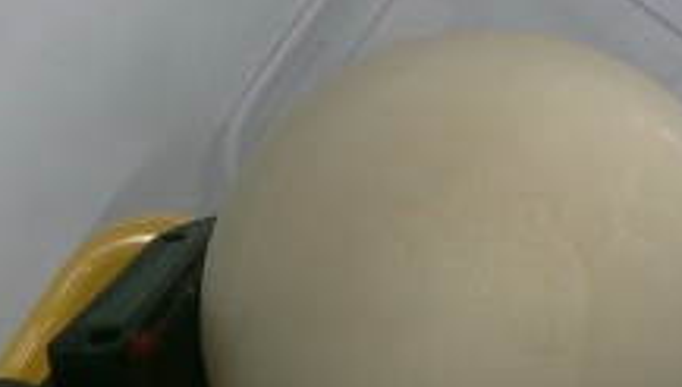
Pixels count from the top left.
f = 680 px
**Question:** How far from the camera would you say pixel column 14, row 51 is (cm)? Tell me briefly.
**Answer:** Approximately 18.3 cm.

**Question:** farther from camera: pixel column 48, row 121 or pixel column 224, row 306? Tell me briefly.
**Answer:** Pixel column 48, row 121, by depth.

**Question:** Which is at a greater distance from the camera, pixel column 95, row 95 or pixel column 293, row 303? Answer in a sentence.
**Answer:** The more distant is pixel column 95, row 95.

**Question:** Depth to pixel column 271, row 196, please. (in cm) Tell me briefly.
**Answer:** Around 7.4 cm.

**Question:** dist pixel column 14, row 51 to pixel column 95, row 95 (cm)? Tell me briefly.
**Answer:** About 2.4 cm, straight-line.

